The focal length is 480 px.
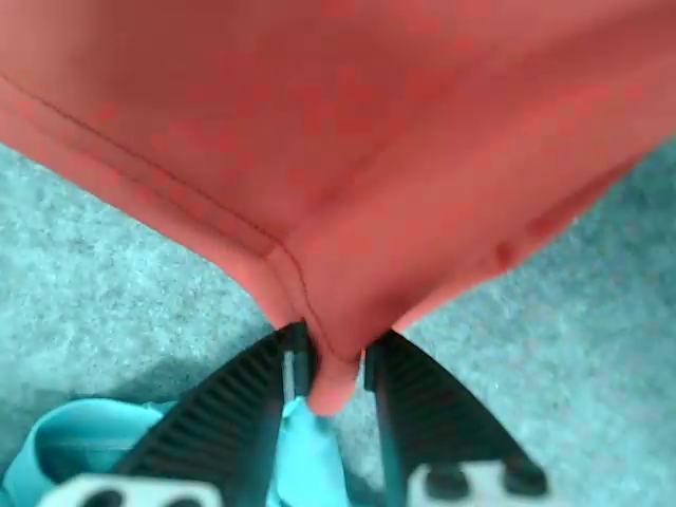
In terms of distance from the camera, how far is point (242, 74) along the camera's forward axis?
4.78 inches

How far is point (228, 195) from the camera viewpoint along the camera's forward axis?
13.6 cm

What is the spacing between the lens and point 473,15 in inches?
4.59

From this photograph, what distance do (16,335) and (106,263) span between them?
43 millimetres

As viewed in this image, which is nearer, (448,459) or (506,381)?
(448,459)

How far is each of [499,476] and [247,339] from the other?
103mm

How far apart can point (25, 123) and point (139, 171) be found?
0.031 metres

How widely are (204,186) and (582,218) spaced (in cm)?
11.3

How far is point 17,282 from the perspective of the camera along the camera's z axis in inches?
6.07

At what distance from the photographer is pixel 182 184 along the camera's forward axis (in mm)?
134

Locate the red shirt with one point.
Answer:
(349, 190)

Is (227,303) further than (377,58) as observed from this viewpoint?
Yes

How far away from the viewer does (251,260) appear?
139 mm

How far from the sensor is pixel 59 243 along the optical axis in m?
0.149

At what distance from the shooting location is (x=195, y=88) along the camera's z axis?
0.123m

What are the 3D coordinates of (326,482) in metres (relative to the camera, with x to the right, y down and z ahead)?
(-0.003, 0.072, 0.152)

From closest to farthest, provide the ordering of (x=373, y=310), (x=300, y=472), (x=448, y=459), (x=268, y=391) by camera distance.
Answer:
(x=448, y=459)
(x=268, y=391)
(x=373, y=310)
(x=300, y=472)

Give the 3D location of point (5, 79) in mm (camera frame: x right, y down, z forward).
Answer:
(-85, -45, 122)
